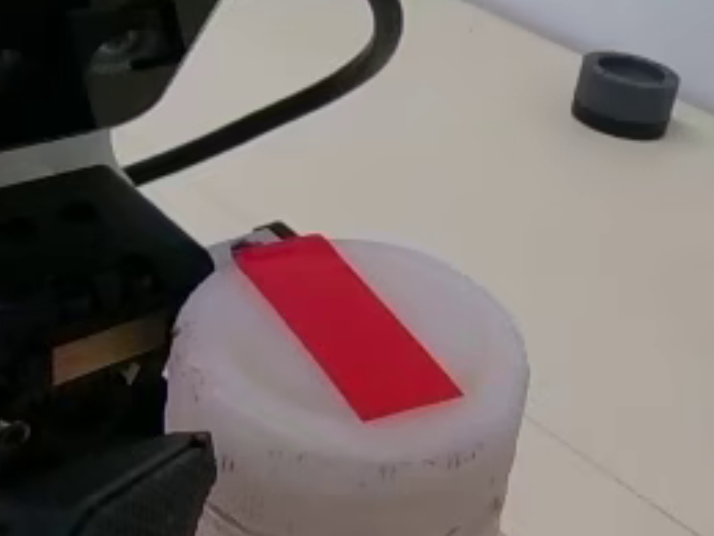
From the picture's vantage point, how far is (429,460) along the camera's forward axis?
12.0 centimetres

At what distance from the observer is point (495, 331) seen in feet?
0.459

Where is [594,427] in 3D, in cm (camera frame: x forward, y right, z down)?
(40.5, 9.1, 6.1)

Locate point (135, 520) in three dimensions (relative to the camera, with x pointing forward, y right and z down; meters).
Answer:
(0.082, -0.017, 0.019)

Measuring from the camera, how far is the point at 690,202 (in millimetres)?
603

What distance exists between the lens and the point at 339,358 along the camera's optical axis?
133 mm

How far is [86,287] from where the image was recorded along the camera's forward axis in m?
0.153

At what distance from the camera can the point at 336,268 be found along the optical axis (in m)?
0.152

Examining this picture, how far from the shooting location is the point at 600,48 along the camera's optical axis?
786mm

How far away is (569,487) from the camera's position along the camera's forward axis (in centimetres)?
37.3

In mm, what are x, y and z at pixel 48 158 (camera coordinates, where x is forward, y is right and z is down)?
(168, -45, -16)

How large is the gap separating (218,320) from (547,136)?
0.535 metres

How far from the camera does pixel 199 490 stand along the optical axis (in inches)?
3.80
